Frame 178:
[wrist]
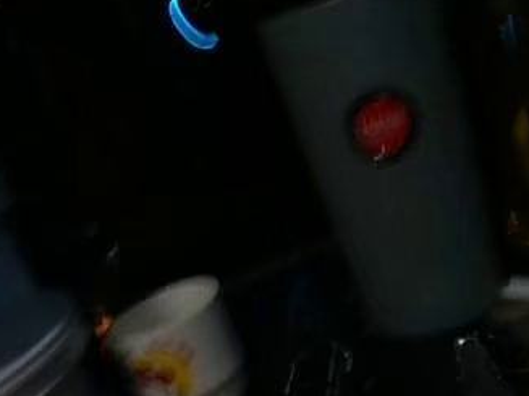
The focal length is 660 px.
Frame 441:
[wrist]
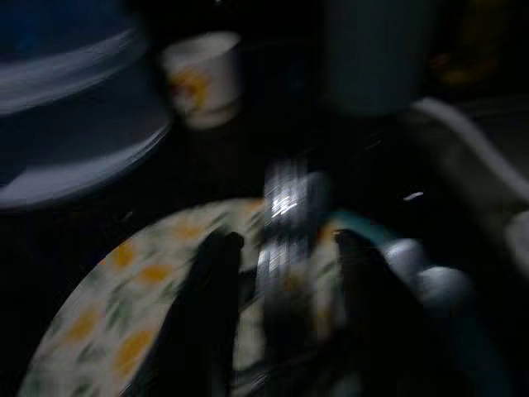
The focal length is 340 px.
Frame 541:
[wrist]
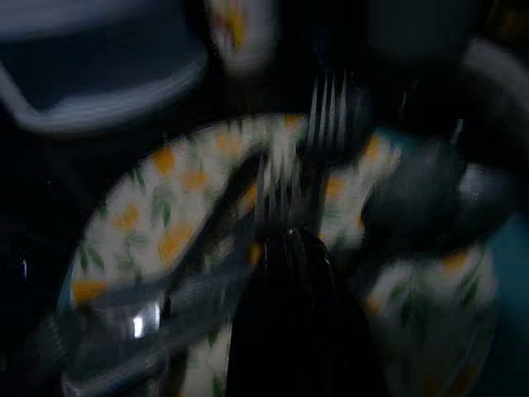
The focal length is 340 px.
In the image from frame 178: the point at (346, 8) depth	15 inches
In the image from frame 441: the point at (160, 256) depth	8 inches
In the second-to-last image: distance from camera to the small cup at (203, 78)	15 inches
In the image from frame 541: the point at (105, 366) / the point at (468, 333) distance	5 inches
